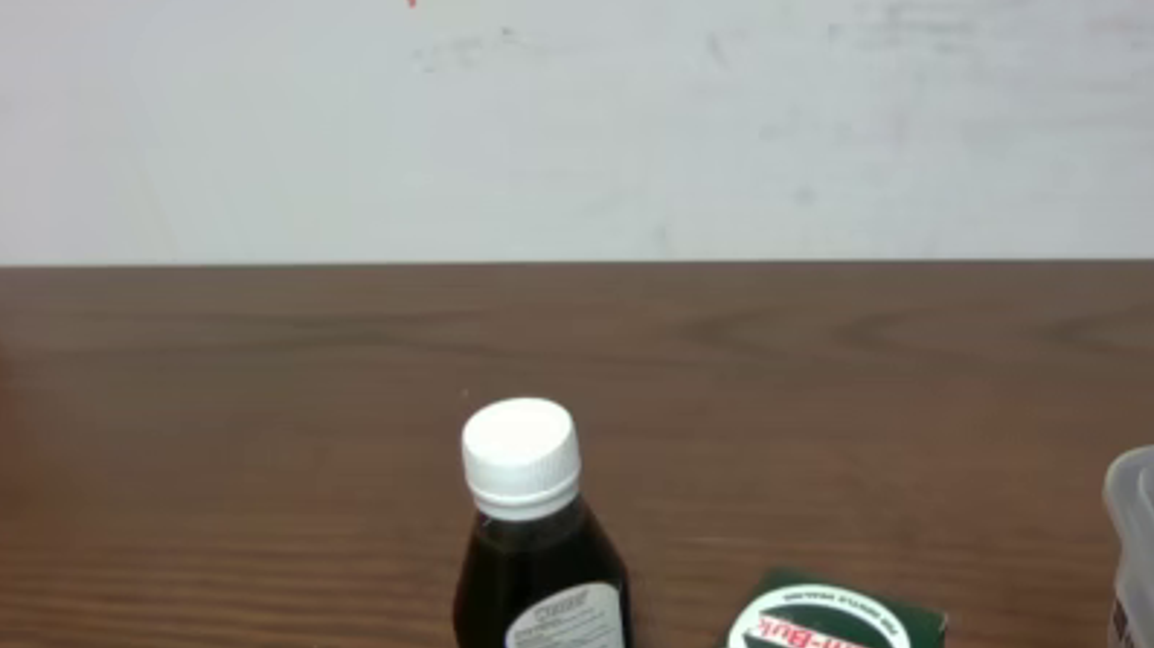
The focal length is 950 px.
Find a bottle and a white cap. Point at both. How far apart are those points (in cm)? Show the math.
Bottle: at (539, 602), depth ≈ 25.7 cm
White cap: at (521, 434), depth ≈ 24.8 cm
Gap in the image plane ≈ 4.6 cm
Depth gap = 25.7 - 24.8 = 0.9 cm
Total distance = sqrt(gap in the image plane^2 + depth gap^2) = sqrt(4.6^2 + 0.9^2) = 4.7 cm
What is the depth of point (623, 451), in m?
0.435
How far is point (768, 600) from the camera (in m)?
0.310
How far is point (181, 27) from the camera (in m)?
0.561
